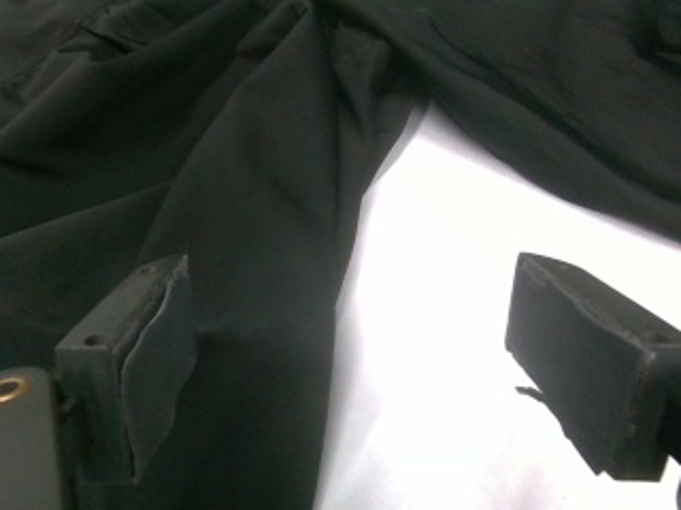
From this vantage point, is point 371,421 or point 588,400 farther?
point 371,421

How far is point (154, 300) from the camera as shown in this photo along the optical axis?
80 mm

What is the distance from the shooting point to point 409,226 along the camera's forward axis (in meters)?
0.167

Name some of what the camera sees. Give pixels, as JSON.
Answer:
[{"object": "black cloth", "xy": [175, 160]}]

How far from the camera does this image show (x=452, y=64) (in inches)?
7.31

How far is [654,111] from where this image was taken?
18.7 cm

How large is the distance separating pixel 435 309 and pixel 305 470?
6.8 centimetres

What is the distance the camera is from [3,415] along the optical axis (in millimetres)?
57

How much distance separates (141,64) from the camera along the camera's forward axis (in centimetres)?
16.8

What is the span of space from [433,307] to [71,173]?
13.3 centimetres

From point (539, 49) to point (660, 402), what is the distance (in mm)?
164

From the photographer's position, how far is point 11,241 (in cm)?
12.2

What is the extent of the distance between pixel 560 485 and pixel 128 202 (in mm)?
150

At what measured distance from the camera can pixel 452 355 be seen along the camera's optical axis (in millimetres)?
143

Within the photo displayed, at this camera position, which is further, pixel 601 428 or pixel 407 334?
pixel 407 334

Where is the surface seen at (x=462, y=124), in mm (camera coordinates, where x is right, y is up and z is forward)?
(49, 53, 189)

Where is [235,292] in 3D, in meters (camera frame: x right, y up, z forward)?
(-0.028, -0.010, 0.122)

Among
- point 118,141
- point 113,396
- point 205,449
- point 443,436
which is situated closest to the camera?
point 113,396
